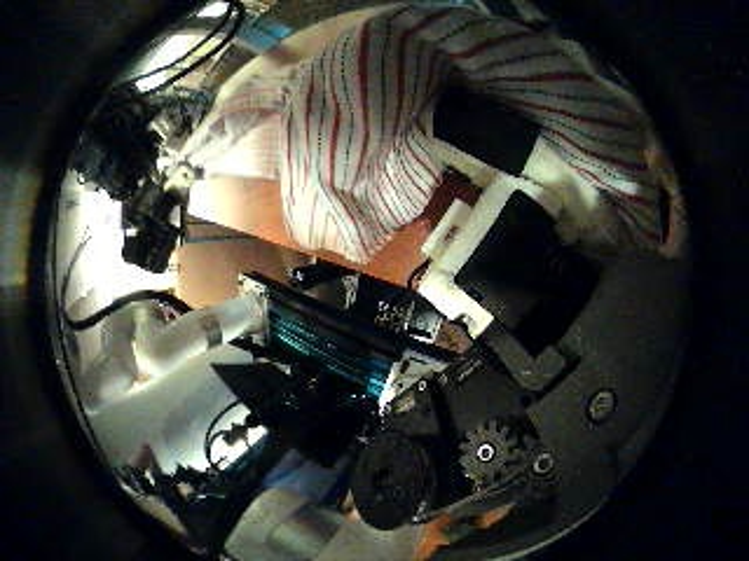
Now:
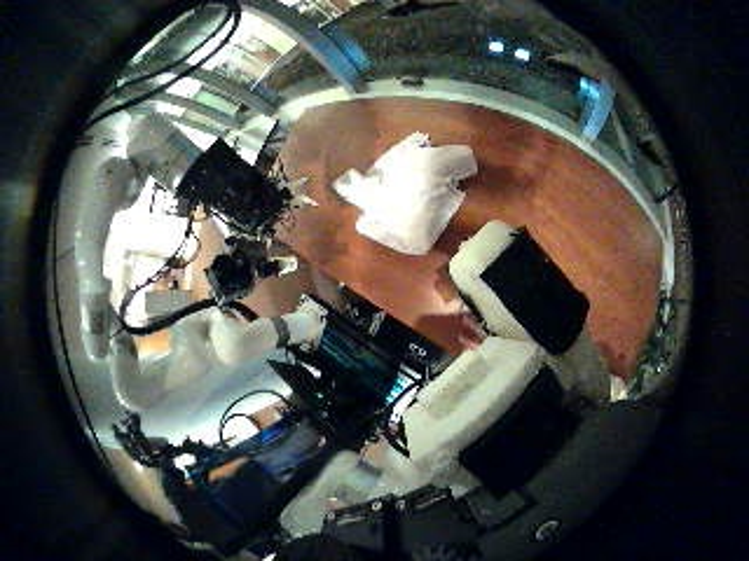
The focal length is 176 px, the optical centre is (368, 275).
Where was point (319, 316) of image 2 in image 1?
[259, 297]
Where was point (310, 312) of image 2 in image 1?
[249, 293]
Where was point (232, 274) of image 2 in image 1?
moved
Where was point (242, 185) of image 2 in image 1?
moved
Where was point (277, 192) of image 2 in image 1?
moved
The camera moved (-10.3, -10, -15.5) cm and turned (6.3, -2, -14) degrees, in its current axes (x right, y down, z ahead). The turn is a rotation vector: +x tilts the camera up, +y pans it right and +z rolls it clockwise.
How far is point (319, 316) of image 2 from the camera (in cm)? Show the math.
Match in image 1: (259, 297)
Lens distortion: too large to triangulate
Depth by eye ≈ 56.2 cm
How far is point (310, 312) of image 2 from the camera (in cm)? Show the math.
Match in image 1: (249, 293)
Lens distortion: too large to triangulate
Depth by eye ≈ 56.5 cm
